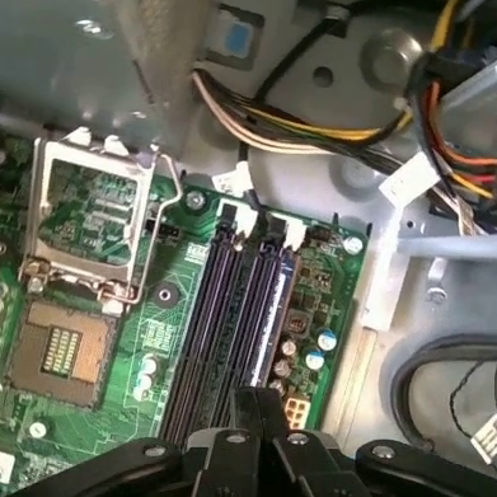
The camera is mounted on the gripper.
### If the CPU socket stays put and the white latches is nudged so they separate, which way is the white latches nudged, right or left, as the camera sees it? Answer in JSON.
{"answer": "right"}

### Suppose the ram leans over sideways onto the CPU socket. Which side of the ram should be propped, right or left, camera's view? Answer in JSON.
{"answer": "left"}

